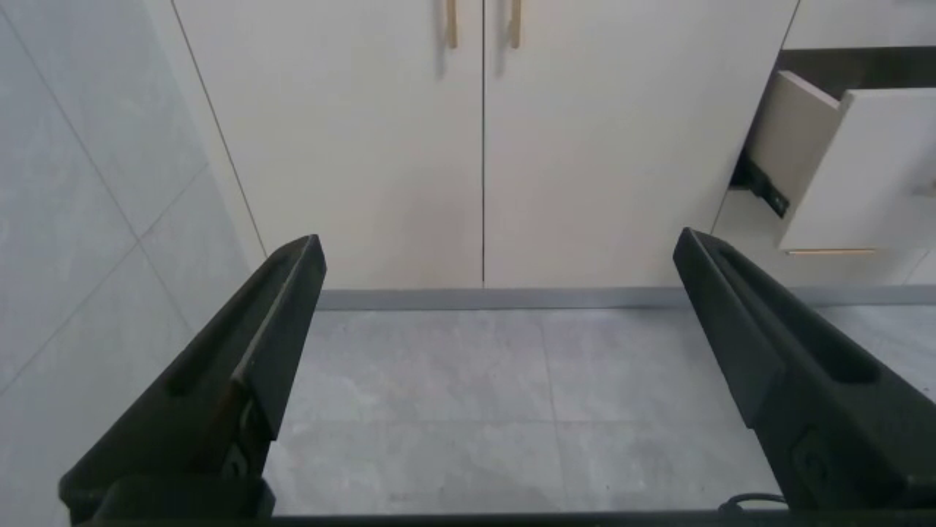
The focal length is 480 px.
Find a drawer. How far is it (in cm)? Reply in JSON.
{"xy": [840, 147], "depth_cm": 57.0}
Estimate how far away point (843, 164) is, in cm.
58.5
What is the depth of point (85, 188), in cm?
52.2
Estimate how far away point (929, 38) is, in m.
0.643
